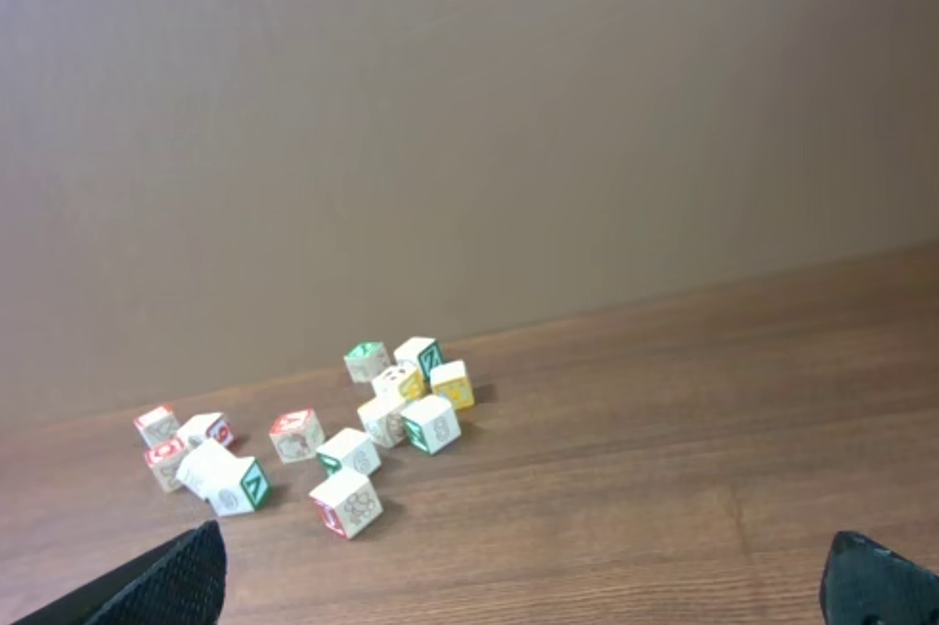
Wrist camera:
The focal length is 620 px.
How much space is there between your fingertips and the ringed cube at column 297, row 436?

17.4 in

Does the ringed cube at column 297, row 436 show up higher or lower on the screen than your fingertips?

Higher

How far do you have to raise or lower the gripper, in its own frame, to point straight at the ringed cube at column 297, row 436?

8.3 in down

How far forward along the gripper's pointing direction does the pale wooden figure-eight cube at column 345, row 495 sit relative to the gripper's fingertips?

9.6 in

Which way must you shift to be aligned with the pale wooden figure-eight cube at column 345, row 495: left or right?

Left

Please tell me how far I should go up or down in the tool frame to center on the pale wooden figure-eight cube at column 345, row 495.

7.4 in down

